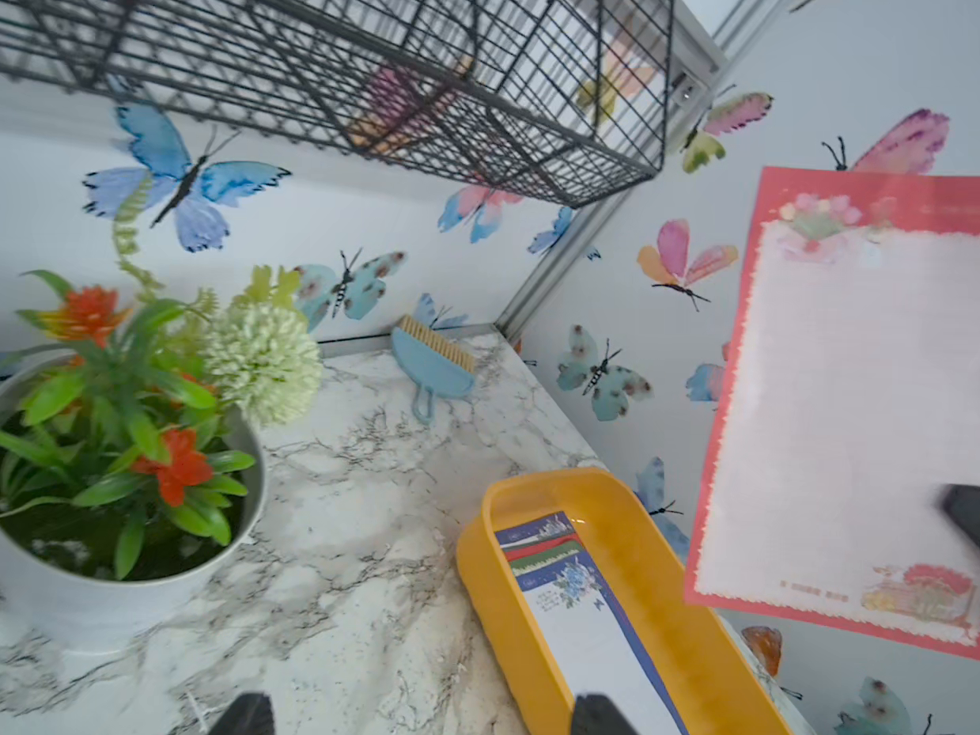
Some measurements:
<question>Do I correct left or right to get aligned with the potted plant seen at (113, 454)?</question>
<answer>left</answer>
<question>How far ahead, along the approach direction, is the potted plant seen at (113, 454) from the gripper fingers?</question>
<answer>0.130 m</answer>
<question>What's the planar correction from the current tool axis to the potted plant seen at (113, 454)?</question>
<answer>0.128 m left, 0.028 m down</answer>
